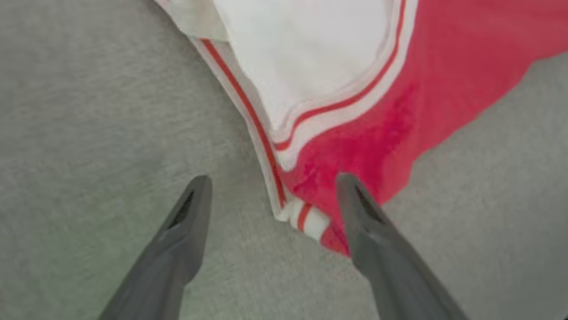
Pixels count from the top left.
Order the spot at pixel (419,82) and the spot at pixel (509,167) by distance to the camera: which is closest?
spot at pixel (419,82)

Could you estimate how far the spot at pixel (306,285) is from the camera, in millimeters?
163

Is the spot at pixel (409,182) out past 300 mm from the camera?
No.

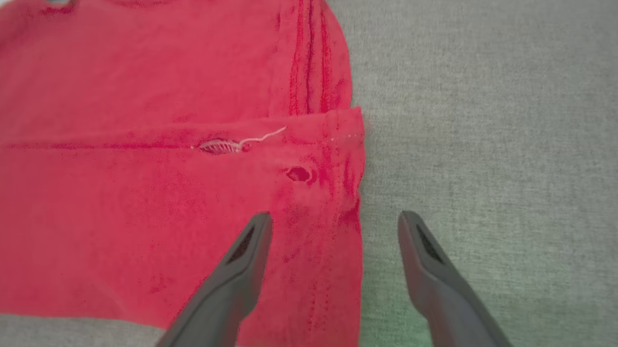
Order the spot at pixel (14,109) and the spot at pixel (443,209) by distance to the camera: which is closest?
spot at pixel (443,209)

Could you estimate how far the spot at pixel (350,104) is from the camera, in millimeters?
172

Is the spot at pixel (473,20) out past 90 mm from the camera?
Yes.

